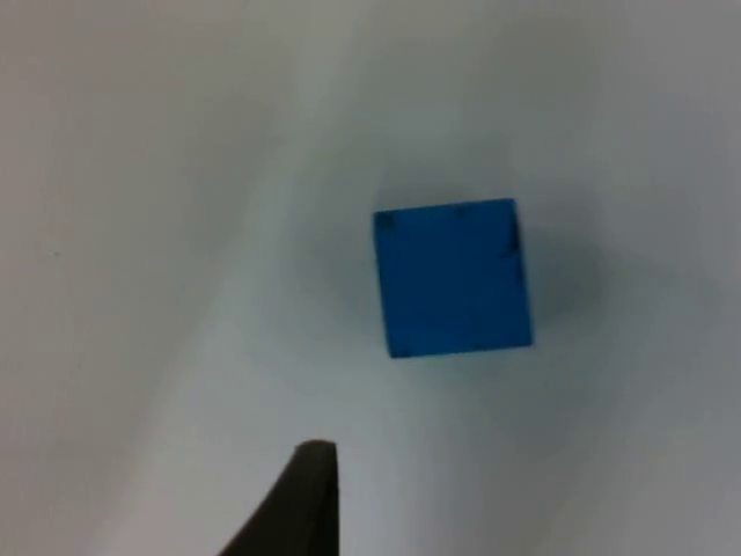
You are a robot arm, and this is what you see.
The estimated width of the blue block located at (452, 279) is 48 mm.
Seen from the camera, the blue block located at (452, 279) lies at a depth of 232 mm.
